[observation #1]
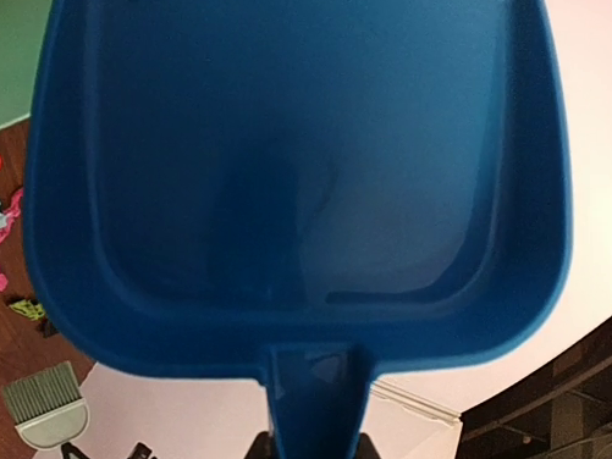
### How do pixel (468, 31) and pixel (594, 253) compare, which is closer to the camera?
pixel (468, 31)

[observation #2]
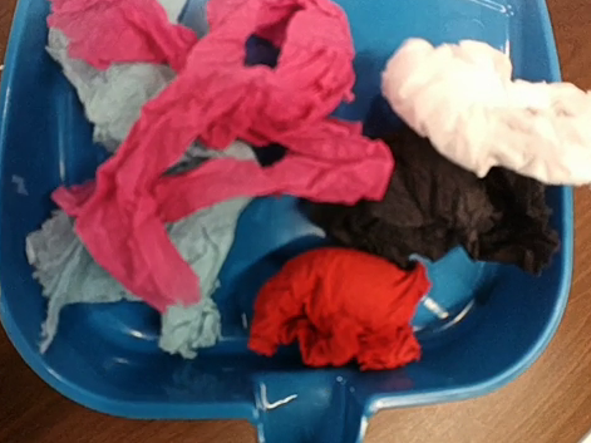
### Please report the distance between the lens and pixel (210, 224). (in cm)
approx. 8.0 centimeters

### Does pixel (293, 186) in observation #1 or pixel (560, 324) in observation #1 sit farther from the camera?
pixel (560, 324) in observation #1

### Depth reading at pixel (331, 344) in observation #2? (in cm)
approx. 7.7 centimeters

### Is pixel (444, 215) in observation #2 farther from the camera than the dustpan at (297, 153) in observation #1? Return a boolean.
false

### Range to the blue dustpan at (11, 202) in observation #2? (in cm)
approx. 6.4 centimeters

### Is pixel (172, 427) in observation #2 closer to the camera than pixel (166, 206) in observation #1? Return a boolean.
false

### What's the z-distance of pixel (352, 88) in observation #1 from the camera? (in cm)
approx. 9.6 centimeters

